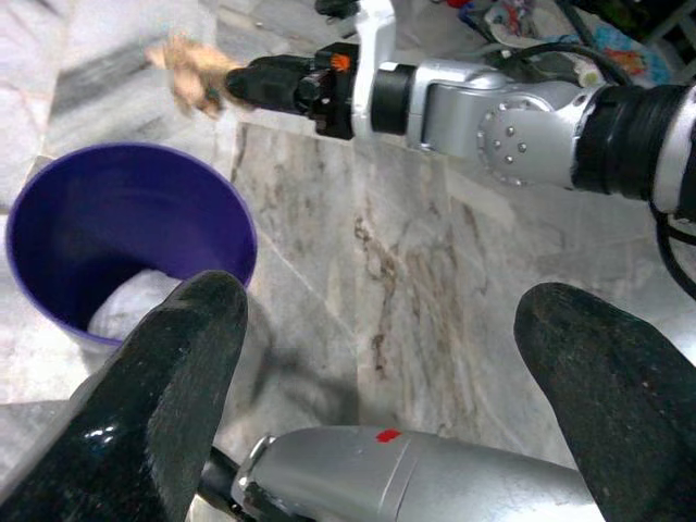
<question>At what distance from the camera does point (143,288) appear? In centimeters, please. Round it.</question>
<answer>77 centimetres.</answer>
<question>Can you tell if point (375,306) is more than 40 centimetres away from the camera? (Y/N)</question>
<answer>Y.</answer>
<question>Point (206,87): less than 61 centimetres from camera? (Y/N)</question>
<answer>Y.</answer>
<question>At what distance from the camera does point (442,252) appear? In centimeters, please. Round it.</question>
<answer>120 centimetres.</answer>
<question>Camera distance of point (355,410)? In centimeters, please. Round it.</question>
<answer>91 centimetres.</answer>
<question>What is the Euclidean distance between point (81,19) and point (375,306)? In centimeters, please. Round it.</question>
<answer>94 centimetres.</answer>
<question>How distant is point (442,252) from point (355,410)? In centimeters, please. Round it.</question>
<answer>50 centimetres.</answer>
